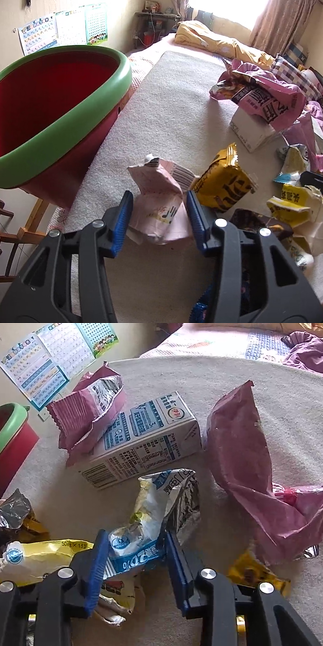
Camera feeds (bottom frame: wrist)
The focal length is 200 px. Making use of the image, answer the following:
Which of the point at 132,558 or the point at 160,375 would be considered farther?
the point at 160,375

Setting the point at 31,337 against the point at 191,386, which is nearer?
the point at 191,386

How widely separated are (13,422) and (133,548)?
26.0cm

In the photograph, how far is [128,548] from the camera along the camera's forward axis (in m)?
0.111

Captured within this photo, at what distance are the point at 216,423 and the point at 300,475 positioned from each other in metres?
0.084

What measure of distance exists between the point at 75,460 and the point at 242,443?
0.435 feet

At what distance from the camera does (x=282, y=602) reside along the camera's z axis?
57 mm

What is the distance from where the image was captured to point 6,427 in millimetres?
210

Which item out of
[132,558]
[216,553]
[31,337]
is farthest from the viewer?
[31,337]

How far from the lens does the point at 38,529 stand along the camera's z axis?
16.4cm

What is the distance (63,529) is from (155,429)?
124mm

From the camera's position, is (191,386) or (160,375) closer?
(191,386)

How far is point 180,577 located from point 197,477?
100 millimetres

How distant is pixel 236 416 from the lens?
0.127 meters

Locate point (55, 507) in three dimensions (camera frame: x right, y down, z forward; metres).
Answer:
(-0.108, 0.023, 0.184)

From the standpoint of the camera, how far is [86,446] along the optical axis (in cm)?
15.2

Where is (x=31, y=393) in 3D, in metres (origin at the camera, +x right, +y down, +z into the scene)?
(-0.951, -0.696, 1.145)

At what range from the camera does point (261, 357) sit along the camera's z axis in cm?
78.3

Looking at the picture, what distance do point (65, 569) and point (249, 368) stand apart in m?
0.298

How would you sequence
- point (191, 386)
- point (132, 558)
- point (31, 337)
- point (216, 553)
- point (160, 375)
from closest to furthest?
point (132, 558), point (216, 553), point (191, 386), point (160, 375), point (31, 337)

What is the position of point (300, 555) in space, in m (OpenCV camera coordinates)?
(0.090, 0.043, 0.098)

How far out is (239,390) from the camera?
0.409 feet

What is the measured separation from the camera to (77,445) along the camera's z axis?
146 millimetres
